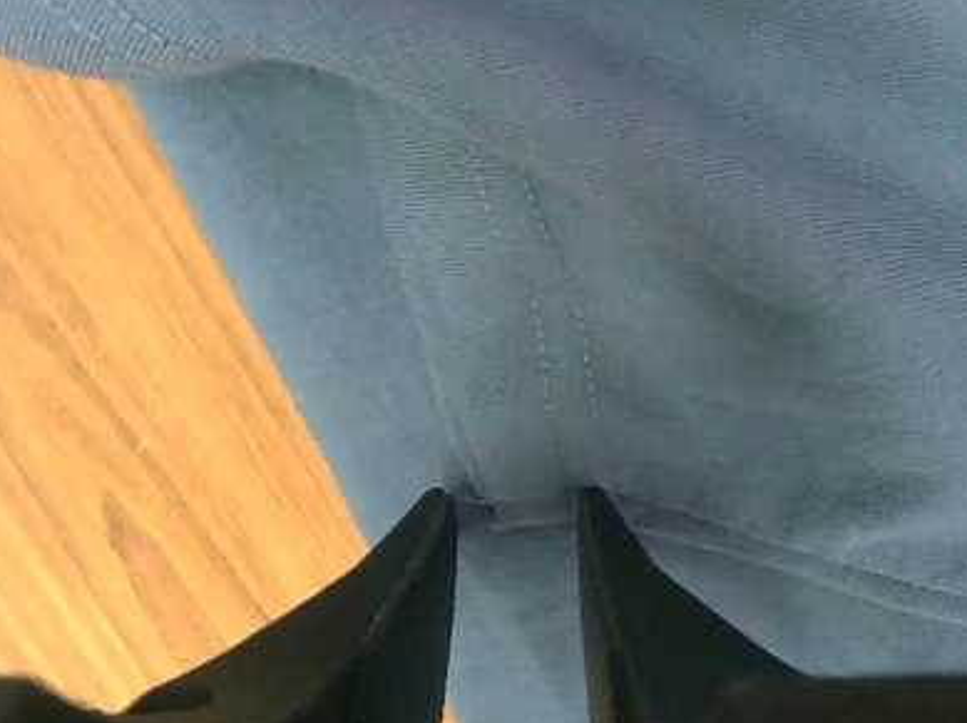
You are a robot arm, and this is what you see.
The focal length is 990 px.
remaining stroke from the fingertips to the blue cloth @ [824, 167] ... 1.9 cm
the blue cloth side relative to gripper (left/right) ... Right
